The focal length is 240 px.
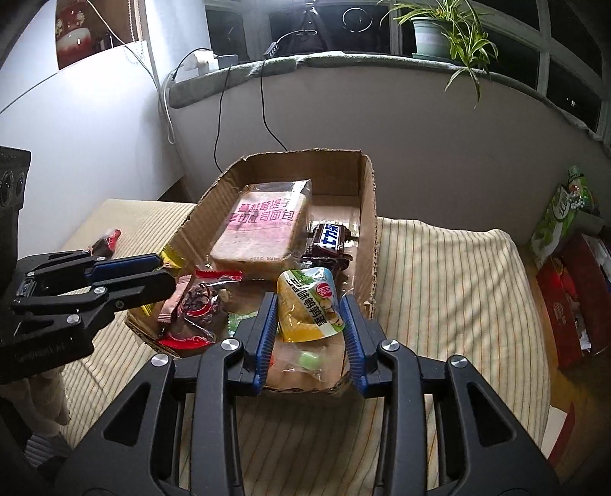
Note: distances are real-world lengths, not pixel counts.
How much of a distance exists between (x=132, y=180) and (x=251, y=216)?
0.565m

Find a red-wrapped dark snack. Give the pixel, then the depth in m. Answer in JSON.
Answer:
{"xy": [107, 240], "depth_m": 0.271}

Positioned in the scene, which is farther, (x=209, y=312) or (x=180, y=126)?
(x=180, y=126)

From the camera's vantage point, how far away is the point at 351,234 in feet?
0.825

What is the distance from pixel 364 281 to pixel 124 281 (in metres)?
0.156

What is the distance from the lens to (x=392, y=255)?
23.3 centimetres

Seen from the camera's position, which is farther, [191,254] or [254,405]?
[191,254]

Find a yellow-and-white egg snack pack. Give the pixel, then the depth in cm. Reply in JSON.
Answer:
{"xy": [311, 309], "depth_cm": 10.8}

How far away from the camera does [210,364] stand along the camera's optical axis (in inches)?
2.63

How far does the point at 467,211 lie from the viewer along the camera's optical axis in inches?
20.92

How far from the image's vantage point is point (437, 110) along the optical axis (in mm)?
393

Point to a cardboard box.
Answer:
(369, 214)

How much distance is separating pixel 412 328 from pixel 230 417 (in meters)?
0.169

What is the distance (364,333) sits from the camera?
0.088 m

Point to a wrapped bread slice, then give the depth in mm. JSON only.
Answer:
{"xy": [264, 229], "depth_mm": 226}

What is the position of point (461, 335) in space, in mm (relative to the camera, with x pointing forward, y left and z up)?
(160, -135, -83)

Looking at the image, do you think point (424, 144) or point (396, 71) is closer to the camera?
point (396, 71)

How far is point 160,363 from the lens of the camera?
0.204ft

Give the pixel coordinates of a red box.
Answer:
[573, 294]

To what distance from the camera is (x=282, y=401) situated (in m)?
0.144

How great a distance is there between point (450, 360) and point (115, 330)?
30.9cm

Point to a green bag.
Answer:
(565, 214)

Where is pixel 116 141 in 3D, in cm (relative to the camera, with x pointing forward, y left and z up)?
(44.6, 52.6, 27.3)
